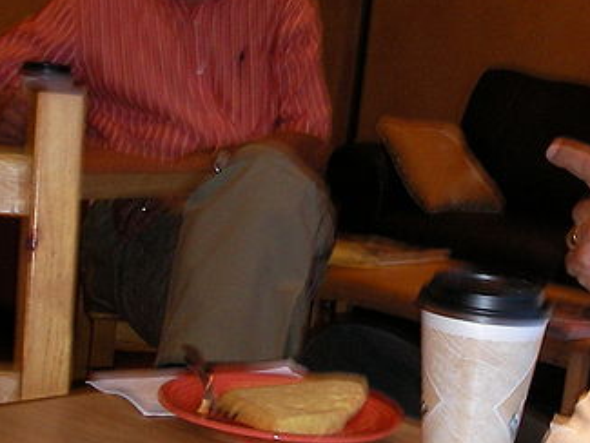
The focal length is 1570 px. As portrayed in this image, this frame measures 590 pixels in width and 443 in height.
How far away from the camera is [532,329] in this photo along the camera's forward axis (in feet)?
3.63

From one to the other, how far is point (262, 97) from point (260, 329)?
95cm

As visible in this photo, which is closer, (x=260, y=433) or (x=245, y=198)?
(x=260, y=433)

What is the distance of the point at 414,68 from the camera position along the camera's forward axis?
620cm

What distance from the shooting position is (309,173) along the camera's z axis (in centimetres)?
299

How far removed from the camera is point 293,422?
1171 mm

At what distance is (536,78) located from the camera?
5.61m

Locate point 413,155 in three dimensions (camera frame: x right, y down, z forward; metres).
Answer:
(0.40, -0.22, 5.26)

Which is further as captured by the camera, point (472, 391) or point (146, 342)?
point (146, 342)

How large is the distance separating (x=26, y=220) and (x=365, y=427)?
34cm

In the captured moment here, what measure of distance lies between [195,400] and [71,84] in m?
1.71

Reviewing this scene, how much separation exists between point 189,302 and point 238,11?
103 cm

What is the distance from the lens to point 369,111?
6.40 metres

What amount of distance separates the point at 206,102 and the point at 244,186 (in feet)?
2.48

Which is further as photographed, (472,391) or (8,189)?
(8,189)

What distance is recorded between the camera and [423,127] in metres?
5.40

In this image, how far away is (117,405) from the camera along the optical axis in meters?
1.25

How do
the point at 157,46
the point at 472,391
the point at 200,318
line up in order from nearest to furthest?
the point at 472,391, the point at 200,318, the point at 157,46

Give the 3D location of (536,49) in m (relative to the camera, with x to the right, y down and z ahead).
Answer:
(0.90, -0.64, 5.81)

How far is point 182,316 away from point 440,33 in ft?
11.6

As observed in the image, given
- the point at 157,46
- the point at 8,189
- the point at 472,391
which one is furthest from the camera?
the point at 157,46

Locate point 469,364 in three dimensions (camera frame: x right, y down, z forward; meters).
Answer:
(0.12, 0.10, 1.11)

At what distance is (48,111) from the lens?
134cm
